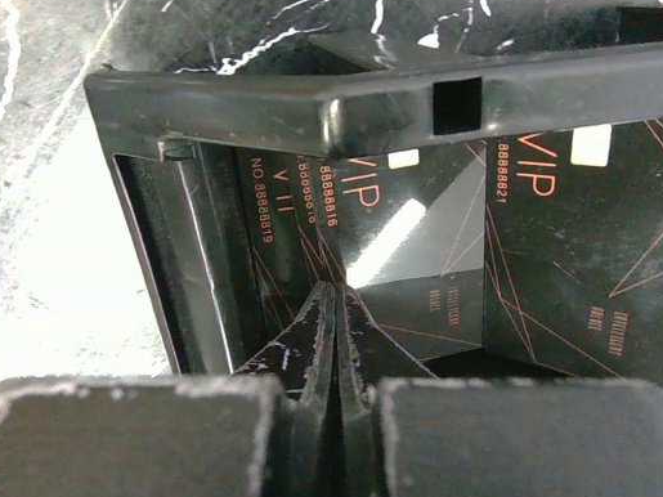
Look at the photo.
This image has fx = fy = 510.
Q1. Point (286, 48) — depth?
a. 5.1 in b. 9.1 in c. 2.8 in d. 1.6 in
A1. a.

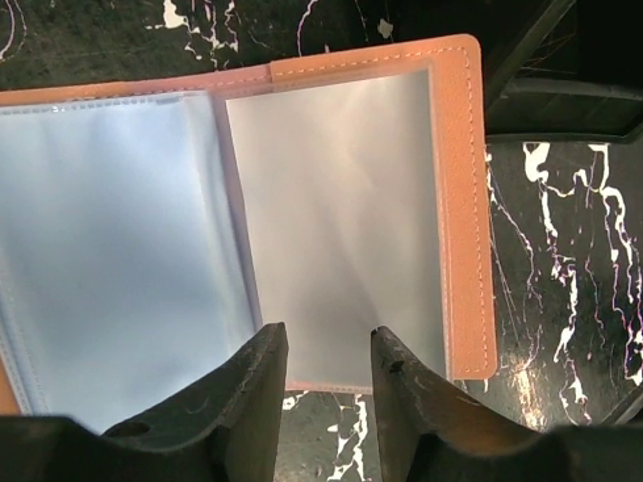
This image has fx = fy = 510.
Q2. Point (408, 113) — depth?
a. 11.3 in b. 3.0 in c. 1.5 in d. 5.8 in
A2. d.

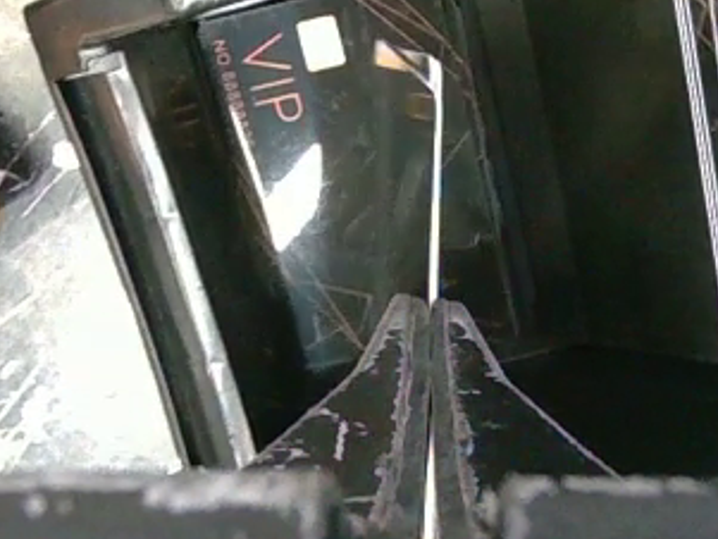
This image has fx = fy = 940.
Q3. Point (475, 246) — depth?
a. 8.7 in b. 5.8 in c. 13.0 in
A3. a.

